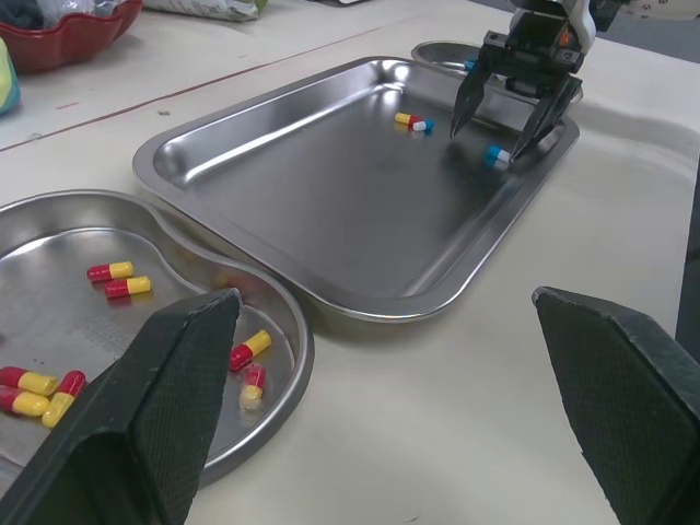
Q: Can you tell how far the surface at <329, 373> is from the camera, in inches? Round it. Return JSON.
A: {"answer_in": 7}
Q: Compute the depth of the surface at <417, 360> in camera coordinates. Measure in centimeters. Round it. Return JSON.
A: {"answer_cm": 19}
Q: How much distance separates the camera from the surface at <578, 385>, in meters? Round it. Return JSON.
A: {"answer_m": 0.08}
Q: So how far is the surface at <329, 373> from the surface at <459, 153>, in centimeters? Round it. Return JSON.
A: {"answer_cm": 23}
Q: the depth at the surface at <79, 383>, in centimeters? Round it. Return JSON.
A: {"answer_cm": 16}
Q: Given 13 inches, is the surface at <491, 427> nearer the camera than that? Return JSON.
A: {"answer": true}
